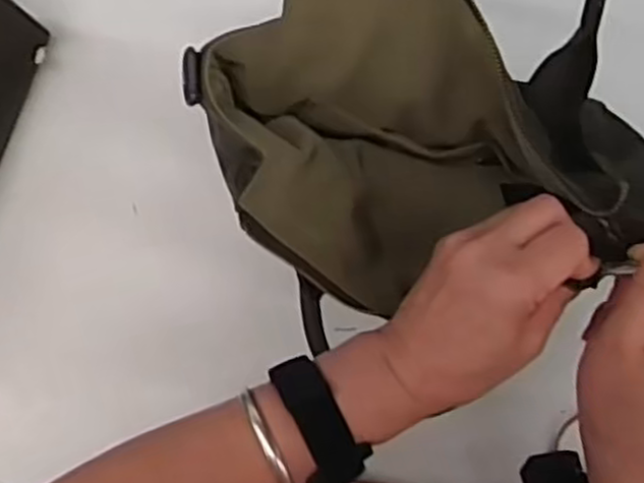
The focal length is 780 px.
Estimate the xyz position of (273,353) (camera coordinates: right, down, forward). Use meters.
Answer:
(-0.033, 0.078, 0.544)

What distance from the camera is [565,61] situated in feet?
1.394

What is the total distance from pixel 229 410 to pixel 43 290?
240 mm

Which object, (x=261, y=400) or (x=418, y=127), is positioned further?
(x=418, y=127)

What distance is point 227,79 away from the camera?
0.415 m

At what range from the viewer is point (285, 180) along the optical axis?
1.269 feet

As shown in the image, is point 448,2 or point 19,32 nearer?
point 448,2

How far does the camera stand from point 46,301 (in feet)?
1.805

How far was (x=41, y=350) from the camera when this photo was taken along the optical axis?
0.550 metres

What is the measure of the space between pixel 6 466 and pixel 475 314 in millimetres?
360

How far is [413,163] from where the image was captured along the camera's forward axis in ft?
1.561

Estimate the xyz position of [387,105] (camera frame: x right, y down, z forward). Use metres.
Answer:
(0.037, -0.077, 0.442)

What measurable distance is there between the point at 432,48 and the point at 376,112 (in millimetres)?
54

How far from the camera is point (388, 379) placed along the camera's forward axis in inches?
14.60

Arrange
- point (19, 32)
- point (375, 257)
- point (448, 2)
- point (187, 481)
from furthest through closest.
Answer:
point (19, 32) → point (375, 257) → point (448, 2) → point (187, 481)

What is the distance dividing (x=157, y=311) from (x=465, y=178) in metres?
0.232

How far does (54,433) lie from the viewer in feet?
1.793

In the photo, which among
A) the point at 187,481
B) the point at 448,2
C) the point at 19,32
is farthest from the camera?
the point at 19,32

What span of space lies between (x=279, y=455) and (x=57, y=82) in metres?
0.324

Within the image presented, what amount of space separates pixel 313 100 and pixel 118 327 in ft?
0.731

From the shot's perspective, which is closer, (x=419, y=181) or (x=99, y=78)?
(x=419, y=181)

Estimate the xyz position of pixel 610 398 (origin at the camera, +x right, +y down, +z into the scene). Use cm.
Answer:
(13.9, 7.5, 36.8)

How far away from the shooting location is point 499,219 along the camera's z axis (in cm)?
36.9
